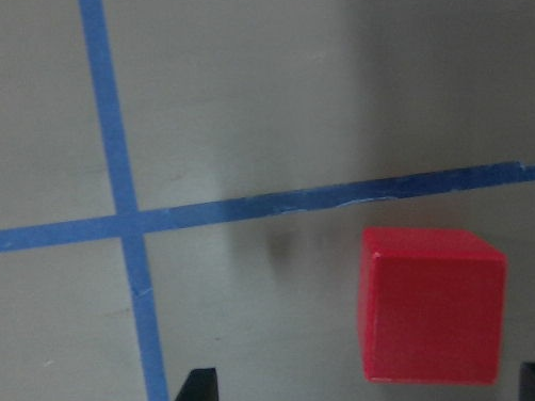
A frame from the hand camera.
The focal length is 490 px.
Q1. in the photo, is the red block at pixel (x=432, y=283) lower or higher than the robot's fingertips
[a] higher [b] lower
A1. a

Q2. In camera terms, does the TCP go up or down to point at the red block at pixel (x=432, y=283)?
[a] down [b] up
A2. b

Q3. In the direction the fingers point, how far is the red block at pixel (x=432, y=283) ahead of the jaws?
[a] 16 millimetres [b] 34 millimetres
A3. a

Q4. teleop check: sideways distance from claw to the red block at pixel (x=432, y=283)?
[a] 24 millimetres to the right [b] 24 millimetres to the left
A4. a

